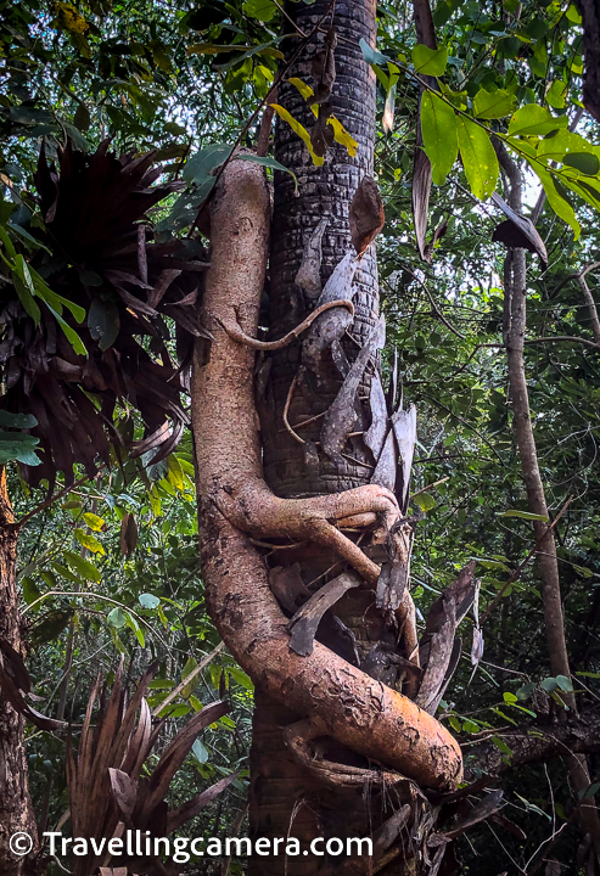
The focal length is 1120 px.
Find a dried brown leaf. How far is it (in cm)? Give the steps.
Location: (365, 214)
Edge pixels: (360, 257), (370, 177)
Apparent size = sqrt((370 - 360)^2 + (257 - 177)^2) = 81 px
Real size: about 18.7 cm
Distance from the camera = focal length * real size / apparent size = 1120 * 18.7 / 81 = 258.6 cm
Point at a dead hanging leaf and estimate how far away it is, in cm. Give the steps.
Location: (421, 195)
Edge pixels: (420, 125), (424, 260)
Apparent size = sqrt((424 - 420)^2 + (260 - 125)^2) = 135 px
Real size: about 33.0 cm
Distance from the camera = focal length * real size / apparent size = 1120 * 33.0 / 135 = 273.8 cm
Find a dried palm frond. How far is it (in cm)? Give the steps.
Location: (123, 767)
Edge pixels: (91, 871), (152, 667)
Apparent size = sqrt((152 - 91)^2 + (871 - 667)^2) = 213 px
Real size: about 48.1 cm
Distance from the camera = focal length * real size / apparent size = 1120 * 48.1 / 213 = 252.9 cm
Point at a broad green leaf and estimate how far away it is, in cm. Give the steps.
Location: (438, 135)
Edge pixels: (431, 91), (444, 181)
Apparent size = sqrt((444 - 431)^2 + (181 - 91)^2) = 91 px
Real size: about 16.8 cm
Distance from the camera = focal length * real size / apparent size = 1120 * 16.8 / 91 = 206.8 cm
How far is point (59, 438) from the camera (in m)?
2.889
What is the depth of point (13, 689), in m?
2.706
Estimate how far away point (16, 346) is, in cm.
267.9
